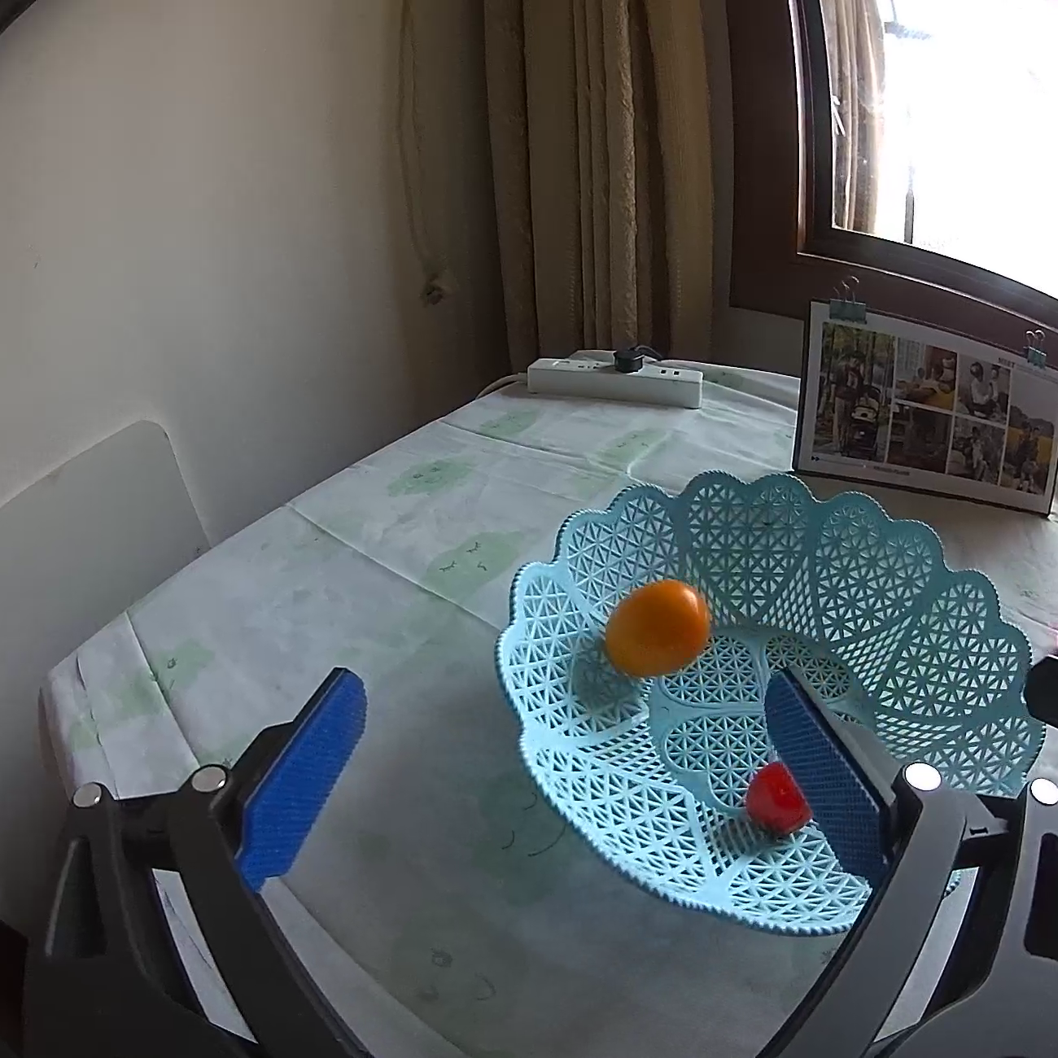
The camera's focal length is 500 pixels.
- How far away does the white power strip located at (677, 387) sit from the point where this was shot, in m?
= 0.488
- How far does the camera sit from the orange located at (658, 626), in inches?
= 7.8
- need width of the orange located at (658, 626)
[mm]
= 44
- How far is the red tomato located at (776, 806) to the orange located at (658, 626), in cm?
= 8.6
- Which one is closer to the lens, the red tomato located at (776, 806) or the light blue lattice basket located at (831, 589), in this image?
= red tomato
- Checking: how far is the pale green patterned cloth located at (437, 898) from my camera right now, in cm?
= 13.5
